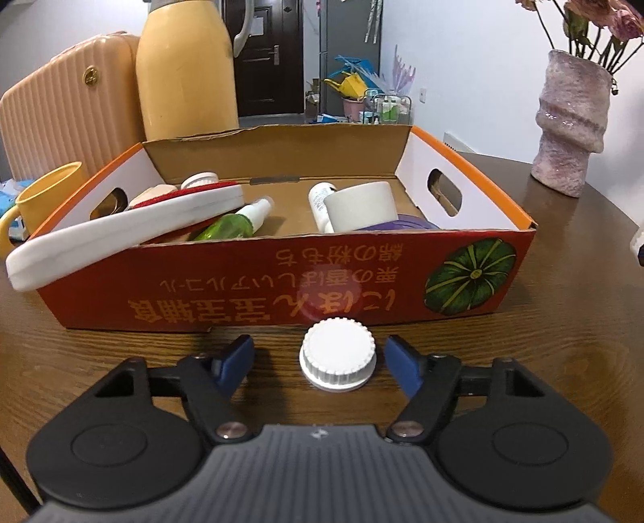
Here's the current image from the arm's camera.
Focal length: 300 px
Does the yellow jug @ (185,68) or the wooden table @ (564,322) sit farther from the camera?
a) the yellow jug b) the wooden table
a) the yellow jug
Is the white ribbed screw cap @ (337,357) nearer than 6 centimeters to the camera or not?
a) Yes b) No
b) No
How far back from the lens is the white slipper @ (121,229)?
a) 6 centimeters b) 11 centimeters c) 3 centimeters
b) 11 centimeters
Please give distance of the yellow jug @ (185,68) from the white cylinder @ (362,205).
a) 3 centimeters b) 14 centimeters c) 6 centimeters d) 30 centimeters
d) 30 centimeters
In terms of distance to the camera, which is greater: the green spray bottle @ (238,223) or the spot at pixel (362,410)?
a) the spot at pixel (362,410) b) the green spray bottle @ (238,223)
b) the green spray bottle @ (238,223)
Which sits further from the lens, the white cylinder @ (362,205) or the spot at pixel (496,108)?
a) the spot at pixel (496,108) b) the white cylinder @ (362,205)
a) the spot at pixel (496,108)
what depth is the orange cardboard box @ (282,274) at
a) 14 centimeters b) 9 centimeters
a) 14 centimeters
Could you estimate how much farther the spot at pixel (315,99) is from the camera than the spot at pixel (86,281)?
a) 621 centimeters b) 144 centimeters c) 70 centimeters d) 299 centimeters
d) 299 centimeters
